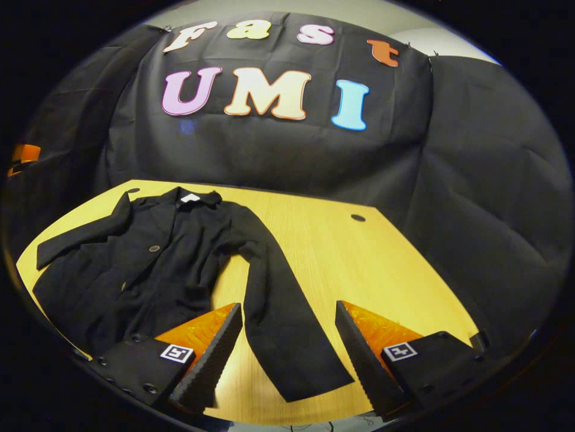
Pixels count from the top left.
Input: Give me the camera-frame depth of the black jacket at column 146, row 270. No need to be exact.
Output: approx. 0.23 metres
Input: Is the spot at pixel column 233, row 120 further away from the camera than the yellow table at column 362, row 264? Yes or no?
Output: yes
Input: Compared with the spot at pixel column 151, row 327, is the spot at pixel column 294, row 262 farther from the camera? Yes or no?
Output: yes
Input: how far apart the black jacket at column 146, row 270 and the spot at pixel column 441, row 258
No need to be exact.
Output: approx. 1.03 metres
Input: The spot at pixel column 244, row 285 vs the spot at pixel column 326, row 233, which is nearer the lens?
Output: the spot at pixel column 244, row 285
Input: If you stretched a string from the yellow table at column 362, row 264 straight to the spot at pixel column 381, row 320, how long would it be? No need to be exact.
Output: approx. 0.27 metres
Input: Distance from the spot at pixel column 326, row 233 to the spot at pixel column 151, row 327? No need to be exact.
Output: approx. 0.40 metres
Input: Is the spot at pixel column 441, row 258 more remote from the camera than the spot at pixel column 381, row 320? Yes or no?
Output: yes
